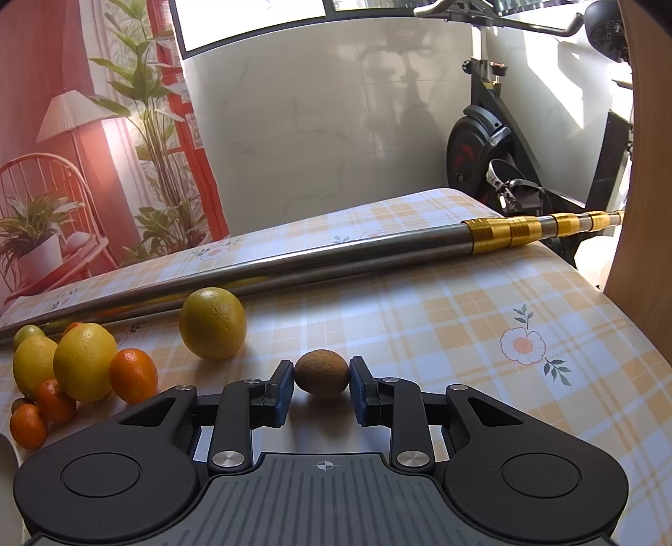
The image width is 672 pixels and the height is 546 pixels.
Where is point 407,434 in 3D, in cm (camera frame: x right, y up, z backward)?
(2.0, -3.3, -6.7)

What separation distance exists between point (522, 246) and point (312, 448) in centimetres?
24.2

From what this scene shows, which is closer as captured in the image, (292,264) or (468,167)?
(292,264)

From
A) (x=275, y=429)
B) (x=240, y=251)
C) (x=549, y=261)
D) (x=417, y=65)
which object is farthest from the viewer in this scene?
(x=417, y=65)

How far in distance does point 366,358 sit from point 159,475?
14.4cm

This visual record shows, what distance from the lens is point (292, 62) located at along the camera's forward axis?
3.258ft

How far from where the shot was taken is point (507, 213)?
0.546 m

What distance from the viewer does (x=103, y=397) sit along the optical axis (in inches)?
7.13

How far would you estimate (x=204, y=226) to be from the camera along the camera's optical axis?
110.1 centimetres

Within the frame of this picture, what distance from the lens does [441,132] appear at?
1171 mm

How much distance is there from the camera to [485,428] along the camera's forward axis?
0.063 meters

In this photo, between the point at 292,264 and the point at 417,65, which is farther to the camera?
the point at 417,65

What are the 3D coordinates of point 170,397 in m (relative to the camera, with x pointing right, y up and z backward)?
(-0.044, -0.030, -0.081)

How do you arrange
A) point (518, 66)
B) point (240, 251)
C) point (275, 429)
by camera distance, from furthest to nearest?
1. point (518, 66)
2. point (240, 251)
3. point (275, 429)

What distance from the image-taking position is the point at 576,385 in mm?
123

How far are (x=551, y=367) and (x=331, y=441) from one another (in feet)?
0.420

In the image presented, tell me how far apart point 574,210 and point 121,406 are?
2.729ft

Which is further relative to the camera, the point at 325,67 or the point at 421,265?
the point at 325,67

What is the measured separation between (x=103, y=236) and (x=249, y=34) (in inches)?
39.26

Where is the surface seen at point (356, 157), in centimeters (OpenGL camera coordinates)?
(14.4, 57.9, -123.3)

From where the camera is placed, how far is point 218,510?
4.3cm

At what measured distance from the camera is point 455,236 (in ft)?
0.764

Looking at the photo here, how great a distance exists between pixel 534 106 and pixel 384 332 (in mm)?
1137
